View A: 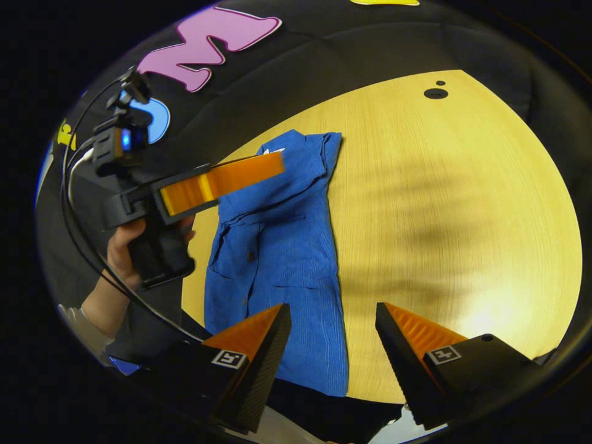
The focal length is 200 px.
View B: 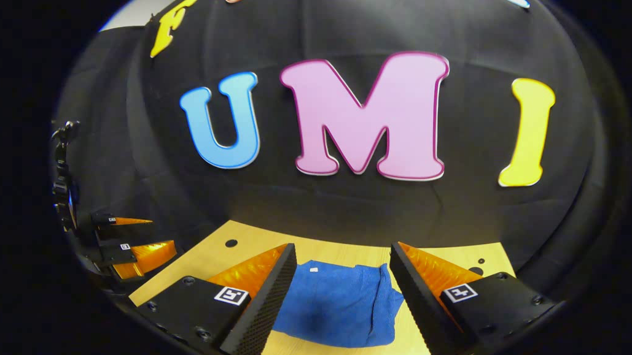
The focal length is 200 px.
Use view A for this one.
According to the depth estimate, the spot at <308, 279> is 291 mm from the camera.
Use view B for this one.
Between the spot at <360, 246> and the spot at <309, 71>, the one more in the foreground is the spot at <309, 71>.
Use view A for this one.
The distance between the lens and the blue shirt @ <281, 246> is 366 mm.
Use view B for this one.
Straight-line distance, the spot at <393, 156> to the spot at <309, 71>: 277 mm.
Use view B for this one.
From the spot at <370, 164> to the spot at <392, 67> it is 242 mm.
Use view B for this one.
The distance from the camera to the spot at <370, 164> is 427 mm.
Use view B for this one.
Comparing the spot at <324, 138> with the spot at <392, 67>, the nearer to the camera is the spot at <392, 67>.
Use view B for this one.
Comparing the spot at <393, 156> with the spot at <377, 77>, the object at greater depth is the spot at <393, 156>.
